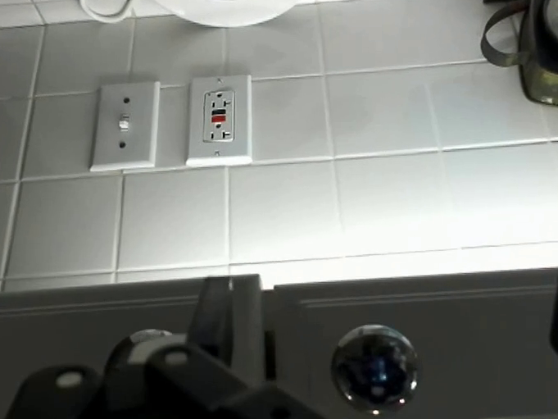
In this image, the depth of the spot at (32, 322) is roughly 9 in.
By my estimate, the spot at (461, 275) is 9 in from the camera.
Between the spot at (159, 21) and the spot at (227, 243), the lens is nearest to the spot at (227, 243).
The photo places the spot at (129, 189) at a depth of 24 in.
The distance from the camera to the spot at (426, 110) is 25 in.
